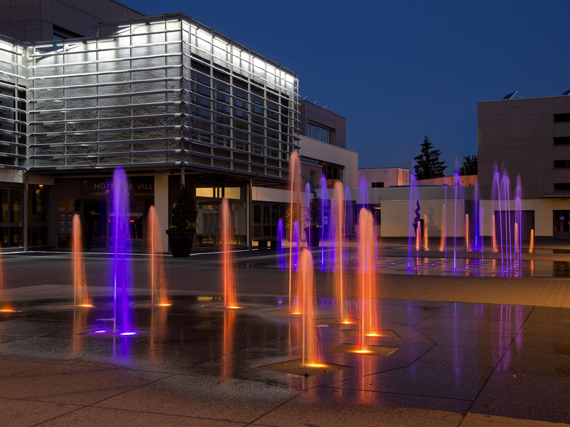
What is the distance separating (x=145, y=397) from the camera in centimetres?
481

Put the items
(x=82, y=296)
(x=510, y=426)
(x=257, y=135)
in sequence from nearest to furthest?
(x=510, y=426)
(x=82, y=296)
(x=257, y=135)

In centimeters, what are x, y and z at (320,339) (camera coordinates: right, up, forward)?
(45, -161, 725)

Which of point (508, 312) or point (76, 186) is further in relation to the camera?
point (76, 186)

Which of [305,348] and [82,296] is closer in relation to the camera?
[305,348]

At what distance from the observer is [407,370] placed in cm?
568

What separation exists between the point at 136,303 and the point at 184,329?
289 centimetres

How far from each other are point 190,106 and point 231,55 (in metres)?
4.64

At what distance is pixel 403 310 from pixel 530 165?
1592 inches

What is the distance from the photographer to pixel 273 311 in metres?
9.44

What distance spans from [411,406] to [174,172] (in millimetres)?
20831

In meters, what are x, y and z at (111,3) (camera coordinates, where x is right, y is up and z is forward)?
(-9.36, 11.37, 30.48)

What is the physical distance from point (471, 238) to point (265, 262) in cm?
2894

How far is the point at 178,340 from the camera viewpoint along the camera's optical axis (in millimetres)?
7172

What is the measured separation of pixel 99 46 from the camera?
2438 cm

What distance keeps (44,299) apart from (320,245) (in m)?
24.4

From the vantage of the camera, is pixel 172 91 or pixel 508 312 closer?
pixel 508 312

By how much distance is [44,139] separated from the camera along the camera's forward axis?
81.8ft

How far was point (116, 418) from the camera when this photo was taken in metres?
4.29

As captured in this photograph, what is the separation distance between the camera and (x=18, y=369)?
5.75 metres

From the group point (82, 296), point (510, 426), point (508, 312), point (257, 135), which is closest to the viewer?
point (510, 426)

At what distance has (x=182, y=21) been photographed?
23.1m

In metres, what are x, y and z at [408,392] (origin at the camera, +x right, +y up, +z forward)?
(1.08, -1.56, 4.95)
